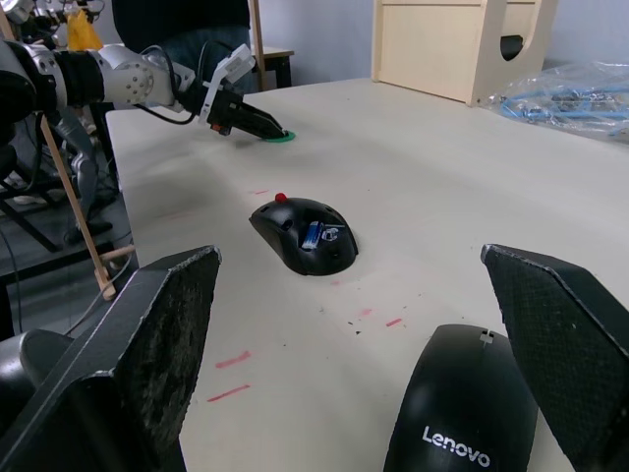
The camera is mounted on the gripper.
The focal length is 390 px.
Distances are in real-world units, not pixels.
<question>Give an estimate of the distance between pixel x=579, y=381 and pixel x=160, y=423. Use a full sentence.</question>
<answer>As the crow flies, pixel x=579, y=381 to pixel x=160, y=423 is 74 mm.</answer>
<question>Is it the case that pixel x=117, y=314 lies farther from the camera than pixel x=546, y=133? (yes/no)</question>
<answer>No.</answer>
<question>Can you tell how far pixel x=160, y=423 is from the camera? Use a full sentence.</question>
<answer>Relative to the camera, pixel x=160, y=423 sits at a depth of 66 mm.</answer>
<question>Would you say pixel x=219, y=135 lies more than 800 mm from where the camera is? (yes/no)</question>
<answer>No.</answer>
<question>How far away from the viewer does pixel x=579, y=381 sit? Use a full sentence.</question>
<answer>In this image, the depth of pixel x=579, y=381 is roughly 67 mm.</answer>
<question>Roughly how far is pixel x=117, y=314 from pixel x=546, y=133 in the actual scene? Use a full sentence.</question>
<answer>As the crow flies, pixel x=117, y=314 to pixel x=546, y=133 is 642 mm.</answer>
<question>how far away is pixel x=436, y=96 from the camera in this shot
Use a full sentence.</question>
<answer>Relative to the camera, pixel x=436, y=96 sits at a depth of 798 mm.</answer>
